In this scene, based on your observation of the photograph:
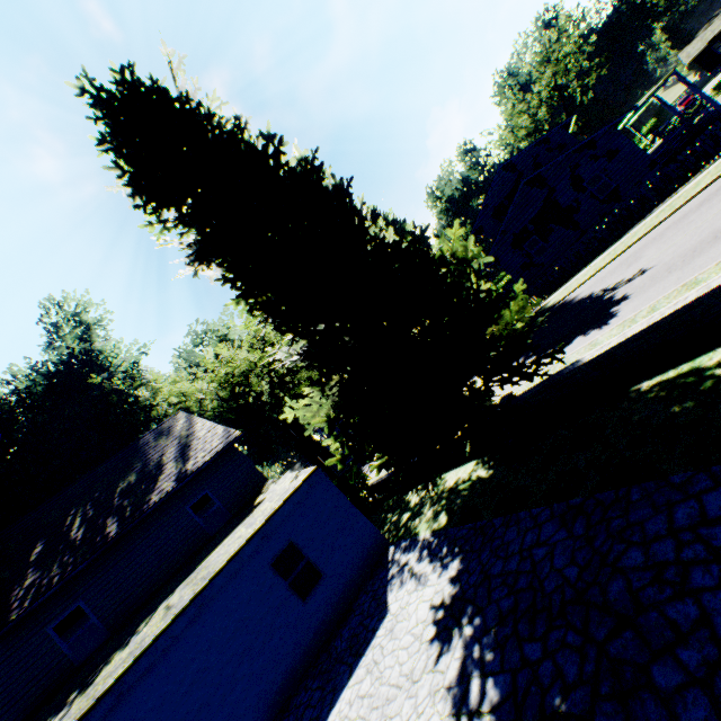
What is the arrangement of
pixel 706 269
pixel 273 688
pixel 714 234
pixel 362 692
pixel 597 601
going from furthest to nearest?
pixel 714 234 → pixel 273 688 → pixel 706 269 → pixel 362 692 → pixel 597 601

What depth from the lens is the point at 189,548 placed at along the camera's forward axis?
14.0m

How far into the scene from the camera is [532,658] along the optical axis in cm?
447

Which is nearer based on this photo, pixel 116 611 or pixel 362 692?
pixel 362 692

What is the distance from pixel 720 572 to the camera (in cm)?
355

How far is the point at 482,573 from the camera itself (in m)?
6.59

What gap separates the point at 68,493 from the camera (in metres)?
17.0

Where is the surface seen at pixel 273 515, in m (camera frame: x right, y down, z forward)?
(-2.66, 4.72, 10.98)

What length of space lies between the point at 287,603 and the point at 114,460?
1363 cm

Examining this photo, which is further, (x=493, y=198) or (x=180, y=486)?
(x=493, y=198)

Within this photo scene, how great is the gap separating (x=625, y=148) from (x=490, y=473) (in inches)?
950

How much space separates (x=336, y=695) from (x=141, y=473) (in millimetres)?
13172

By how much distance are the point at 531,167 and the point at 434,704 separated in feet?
126

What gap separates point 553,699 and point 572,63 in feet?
247

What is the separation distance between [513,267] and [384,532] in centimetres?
2187

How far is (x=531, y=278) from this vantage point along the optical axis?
26.7 meters

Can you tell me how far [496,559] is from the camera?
21.6 ft

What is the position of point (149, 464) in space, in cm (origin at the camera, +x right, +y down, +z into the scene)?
(-988, 487, 1686)

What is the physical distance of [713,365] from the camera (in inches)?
233

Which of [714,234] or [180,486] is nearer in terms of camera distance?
[714,234]

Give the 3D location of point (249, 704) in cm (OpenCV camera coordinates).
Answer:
(-269, 835, 875)

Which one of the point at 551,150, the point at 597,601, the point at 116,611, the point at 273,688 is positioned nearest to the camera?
the point at 597,601

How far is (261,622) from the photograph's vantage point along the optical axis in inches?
380
